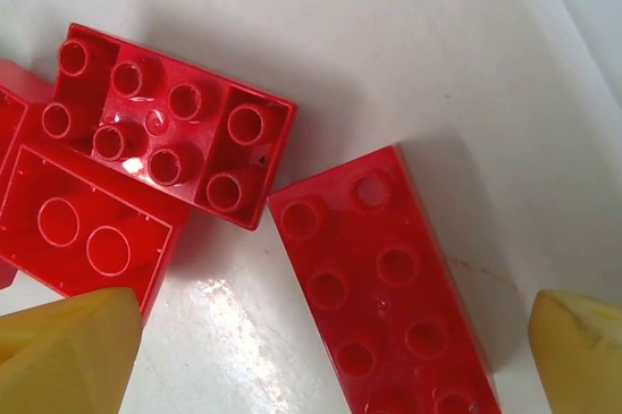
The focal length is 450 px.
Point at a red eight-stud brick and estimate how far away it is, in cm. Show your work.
Location: (384, 289)
Opposite edges: (320, 334), (452, 281)
Size in pixels = √((452 - 320)² + (334 - 281)²) = 142 px
Actual size ≈ 3.2 cm
Depth = focal length × actual size / size in pixels = 450 × 3.2 / 142 = 10.1 cm
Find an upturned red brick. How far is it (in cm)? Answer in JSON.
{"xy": [169, 123], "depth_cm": 10.8}
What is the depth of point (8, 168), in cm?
11.4
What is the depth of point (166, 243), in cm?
10.4
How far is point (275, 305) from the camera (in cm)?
12.4
